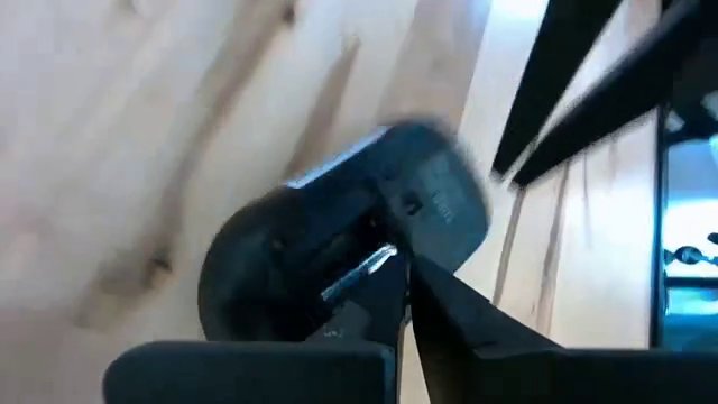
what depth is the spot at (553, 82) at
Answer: Close to 7.9 cm.
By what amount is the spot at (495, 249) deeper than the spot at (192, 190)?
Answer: by 6.5 cm
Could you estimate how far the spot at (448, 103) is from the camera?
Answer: The camera is 18.3 cm from the spot at (448, 103).
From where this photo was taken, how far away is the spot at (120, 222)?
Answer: Around 10.5 cm.
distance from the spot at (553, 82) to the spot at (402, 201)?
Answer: Roughly 5.3 cm.
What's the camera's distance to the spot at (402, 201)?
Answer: Approximately 11.4 cm.
